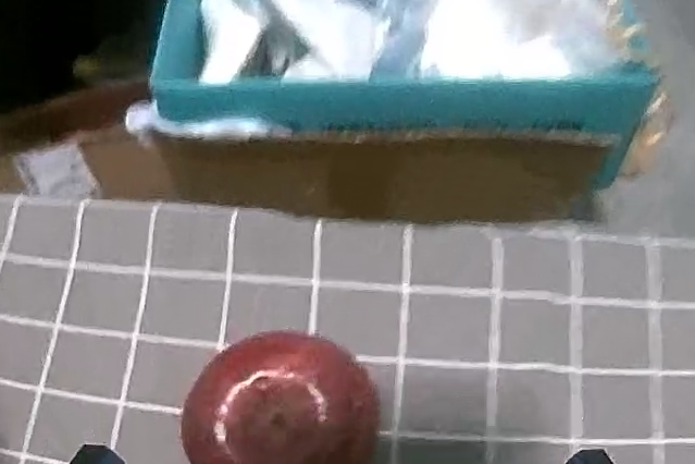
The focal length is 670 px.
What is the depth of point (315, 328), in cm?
29.8
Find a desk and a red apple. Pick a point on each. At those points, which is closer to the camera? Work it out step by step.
Desk: pixel (592, 344), depth ≈ 29.0 cm
Red apple: pixel (282, 420), depth ≈ 22.4 cm
Depths: 22.4 < 29.0
Closer: red apple
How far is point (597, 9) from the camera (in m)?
0.384
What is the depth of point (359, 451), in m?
0.230
